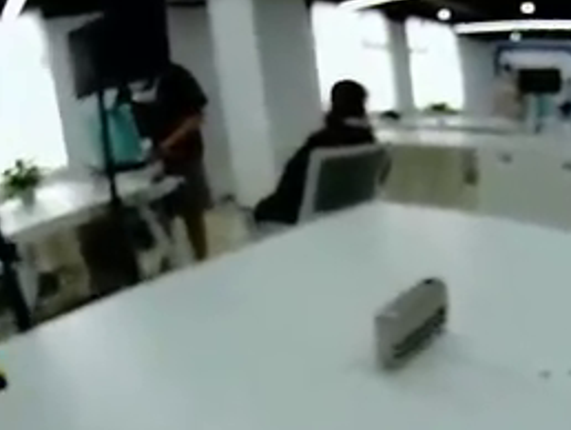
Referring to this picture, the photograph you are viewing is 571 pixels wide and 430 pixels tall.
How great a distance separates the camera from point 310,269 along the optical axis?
31.90 inches

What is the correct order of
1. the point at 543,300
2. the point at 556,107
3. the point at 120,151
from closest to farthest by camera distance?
the point at 543,300, the point at 120,151, the point at 556,107

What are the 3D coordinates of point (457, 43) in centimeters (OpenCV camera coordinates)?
(226.2, -242.3, 579.7)

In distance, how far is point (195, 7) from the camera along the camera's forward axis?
4315 millimetres

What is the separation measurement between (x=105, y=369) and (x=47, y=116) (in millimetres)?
3829

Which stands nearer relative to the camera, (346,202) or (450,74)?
(346,202)

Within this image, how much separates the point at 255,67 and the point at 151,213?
2005mm

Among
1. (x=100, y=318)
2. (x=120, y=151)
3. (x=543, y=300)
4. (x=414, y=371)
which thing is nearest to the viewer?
(x=414, y=371)

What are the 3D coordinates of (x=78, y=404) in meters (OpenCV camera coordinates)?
(-0.244, 0.209, 0.473)

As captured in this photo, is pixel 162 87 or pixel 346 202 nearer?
pixel 346 202

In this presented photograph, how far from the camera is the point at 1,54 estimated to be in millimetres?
3341

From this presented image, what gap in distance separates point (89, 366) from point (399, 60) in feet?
19.269

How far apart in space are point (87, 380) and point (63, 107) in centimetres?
388.9

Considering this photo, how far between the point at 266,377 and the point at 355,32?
5456mm

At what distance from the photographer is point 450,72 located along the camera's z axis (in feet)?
19.335

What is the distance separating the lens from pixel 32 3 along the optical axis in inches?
135.70

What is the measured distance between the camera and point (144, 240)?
7.470 feet

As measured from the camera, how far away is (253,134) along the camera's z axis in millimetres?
4034

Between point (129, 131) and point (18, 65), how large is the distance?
2.604m

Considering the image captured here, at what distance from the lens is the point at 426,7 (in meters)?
5.624

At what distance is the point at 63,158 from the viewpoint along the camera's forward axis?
3.841 metres

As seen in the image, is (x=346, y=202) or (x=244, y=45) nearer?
(x=346, y=202)

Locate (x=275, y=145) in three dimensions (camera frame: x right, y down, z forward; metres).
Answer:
(-0.085, -0.599, 3.977)
